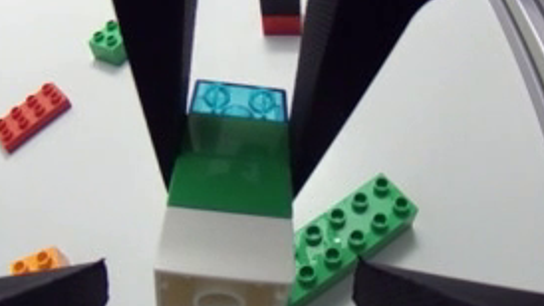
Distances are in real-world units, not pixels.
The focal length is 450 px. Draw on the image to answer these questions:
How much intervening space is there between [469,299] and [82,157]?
28.1cm

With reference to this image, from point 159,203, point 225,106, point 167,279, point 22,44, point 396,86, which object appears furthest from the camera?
point 22,44

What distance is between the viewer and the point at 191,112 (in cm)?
13.4

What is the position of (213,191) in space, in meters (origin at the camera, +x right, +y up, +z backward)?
(-0.015, -0.010, -0.111)

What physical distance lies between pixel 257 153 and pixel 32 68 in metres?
0.327

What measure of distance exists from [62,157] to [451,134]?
0.270 m

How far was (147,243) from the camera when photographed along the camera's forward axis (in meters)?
0.253

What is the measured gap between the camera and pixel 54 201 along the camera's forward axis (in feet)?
0.899

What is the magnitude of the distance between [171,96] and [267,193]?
0.034m

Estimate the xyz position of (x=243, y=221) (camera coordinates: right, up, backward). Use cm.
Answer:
(-0.7, -1.6, -10.6)

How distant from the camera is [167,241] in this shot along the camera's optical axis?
0.099m

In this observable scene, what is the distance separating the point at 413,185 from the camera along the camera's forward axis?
0.870 feet

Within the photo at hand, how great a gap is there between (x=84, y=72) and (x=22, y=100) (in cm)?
5.9

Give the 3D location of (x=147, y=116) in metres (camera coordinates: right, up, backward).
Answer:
(-0.031, 0.009, -0.111)

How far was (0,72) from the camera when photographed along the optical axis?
36.5cm

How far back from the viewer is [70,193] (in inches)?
10.90

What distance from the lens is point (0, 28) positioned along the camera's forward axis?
16.27 inches

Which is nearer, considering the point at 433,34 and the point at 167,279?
the point at 167,279

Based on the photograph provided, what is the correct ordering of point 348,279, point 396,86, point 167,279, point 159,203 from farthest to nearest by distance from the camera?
point 396,86
point 159,203
point 348,279
point 167,279

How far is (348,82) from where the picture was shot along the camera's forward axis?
0.108m

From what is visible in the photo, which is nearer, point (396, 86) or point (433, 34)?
point (396, 86)

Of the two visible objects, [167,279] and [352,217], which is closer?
[167,279]

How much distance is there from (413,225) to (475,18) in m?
0.220
